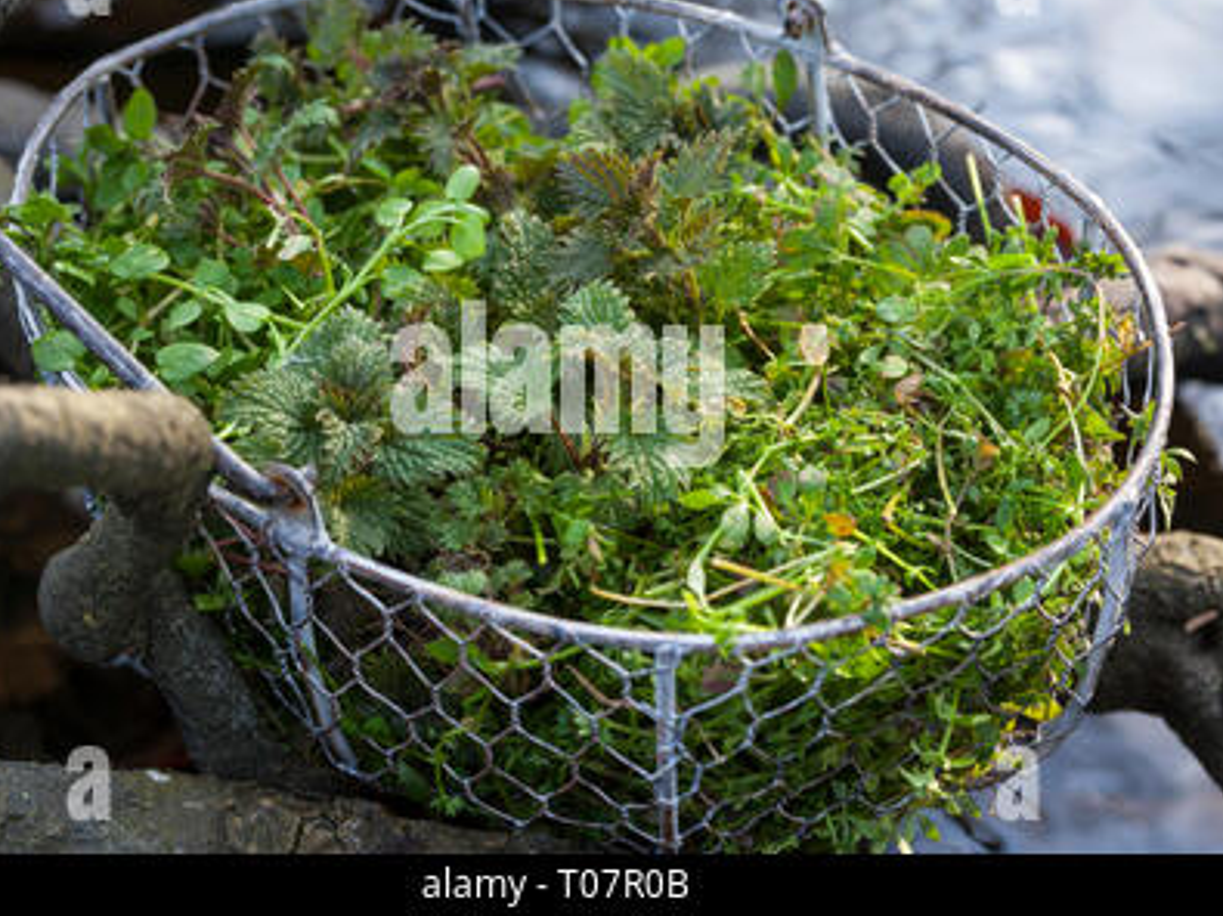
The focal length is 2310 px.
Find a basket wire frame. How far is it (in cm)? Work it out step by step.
Position in the image: (599, 676)
Endpoints: (23, 156), (1044, 750)
Size in the image = sqrt((1044 - 23)^2 + (750 - 156)^2) = 1181 px
True size: about 31.8 cm
Distance = focal length * true size / size in the image = 2310 * 31.8 / 1181 = 62.2 cm
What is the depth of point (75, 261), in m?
0.677
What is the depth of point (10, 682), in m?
0.844
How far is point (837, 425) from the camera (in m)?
0.636
